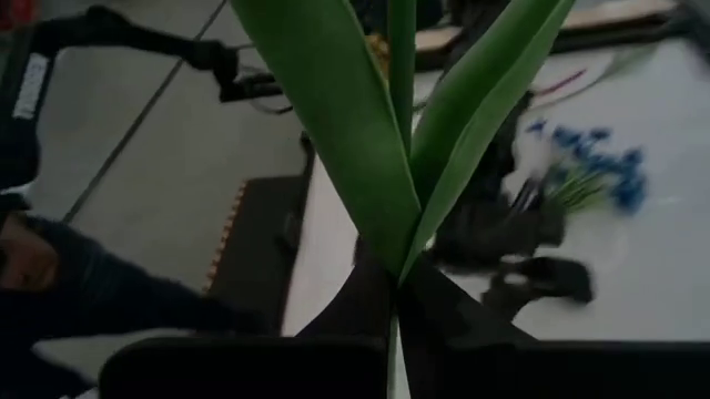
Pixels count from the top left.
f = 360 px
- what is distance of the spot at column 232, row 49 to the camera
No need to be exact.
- 84 cm
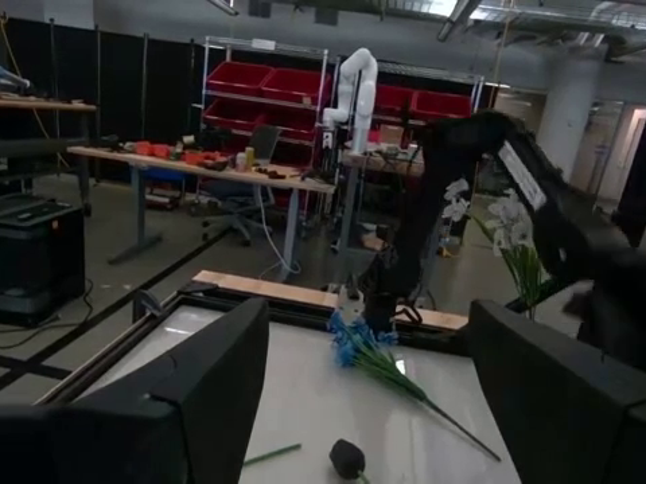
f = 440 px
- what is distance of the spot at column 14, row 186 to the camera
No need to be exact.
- 363 cm
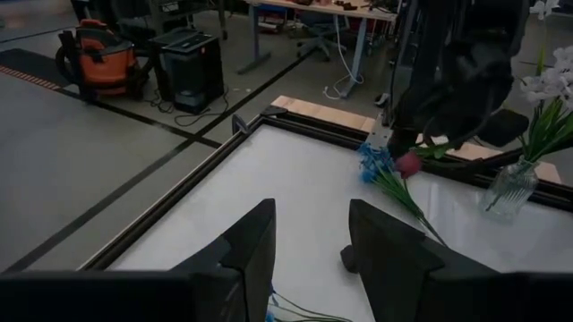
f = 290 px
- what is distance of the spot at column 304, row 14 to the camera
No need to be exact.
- 338 cm
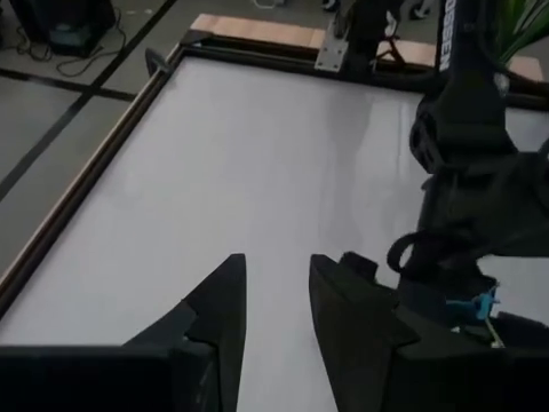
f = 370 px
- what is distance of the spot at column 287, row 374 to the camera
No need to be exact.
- 43 cm
